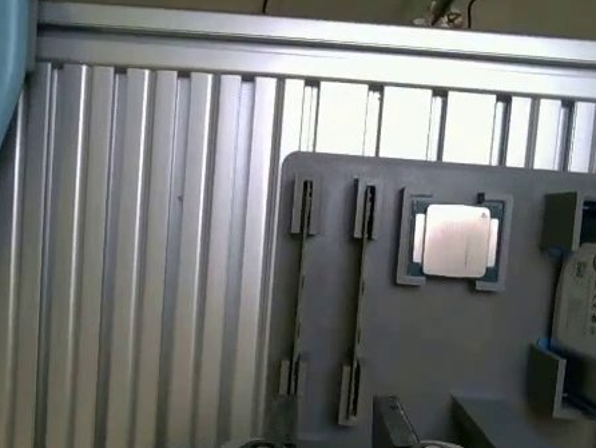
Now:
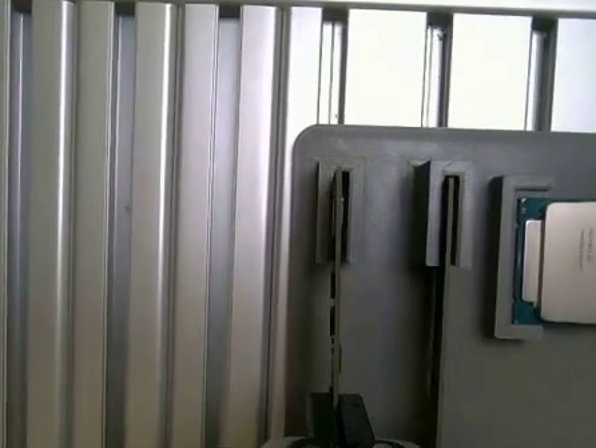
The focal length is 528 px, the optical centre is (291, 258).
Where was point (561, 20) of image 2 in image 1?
[450, 92]
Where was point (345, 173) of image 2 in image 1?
[310, 182]
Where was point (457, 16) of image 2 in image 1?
[386, 87]
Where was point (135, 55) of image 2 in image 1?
[188, 104]
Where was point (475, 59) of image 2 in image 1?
[395, 115]
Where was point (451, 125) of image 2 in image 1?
[380, 154]
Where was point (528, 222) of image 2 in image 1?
[417, 215]
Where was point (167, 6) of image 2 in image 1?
[210, 75]
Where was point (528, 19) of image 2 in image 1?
[429, 91]
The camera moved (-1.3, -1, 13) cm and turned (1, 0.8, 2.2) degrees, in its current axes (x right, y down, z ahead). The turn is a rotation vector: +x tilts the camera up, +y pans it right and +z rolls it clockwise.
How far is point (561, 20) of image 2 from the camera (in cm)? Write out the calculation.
Match in image 1: (450, 92)
Lens distortion: small
With the camera's turn undone = (450, 92) rotated by (-1, -0.8, -2.2) degrees = (435, 97)
Disparity in x = 435 - 561 = -126 px
Pixels from centre = 435 - 291 = 144 px
Depth = (focal length · move right - pixels from centre · move ahead) / disparity = (528 · (-1.3) - 144 · 13) / (-126) = (-686.4 - 1872) / (-126) = -2558.4 / (-126) = 20.3 cm
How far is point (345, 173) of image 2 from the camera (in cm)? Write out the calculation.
Match in image 1: (310, 182)
Lens distortion: small
With the camera's turn undone = (310, 182) rotated by (-1, -0.8, -2.2) degrees = (300, 191)
Disparity in x = 300 - 345 = -45 px
Pixels from centre = 300 - 291 = 9 px
Depth = (focal length · move right - pixels from centre · move ahead) / disparity = (528 · (-1.3) - 9 · 13) / (-45) = (-686.4 - 117) / (-45) = -803.4 / (-45) = 17.9 cm
